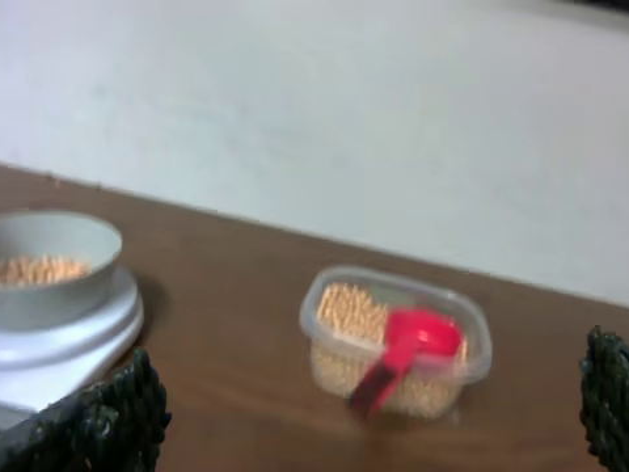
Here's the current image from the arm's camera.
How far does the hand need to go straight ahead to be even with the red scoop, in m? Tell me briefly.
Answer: The red scoop: 0.185 m.
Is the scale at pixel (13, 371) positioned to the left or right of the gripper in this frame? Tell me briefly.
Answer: Going by the photo, left.
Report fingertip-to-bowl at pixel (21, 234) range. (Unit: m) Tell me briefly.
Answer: Looks like 0.386 m.
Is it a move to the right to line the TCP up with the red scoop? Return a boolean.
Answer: True
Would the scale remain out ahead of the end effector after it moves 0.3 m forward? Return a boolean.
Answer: False
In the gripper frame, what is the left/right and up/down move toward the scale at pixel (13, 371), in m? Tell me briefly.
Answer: You'd move 0.236 m to the left and 0.133 m down.
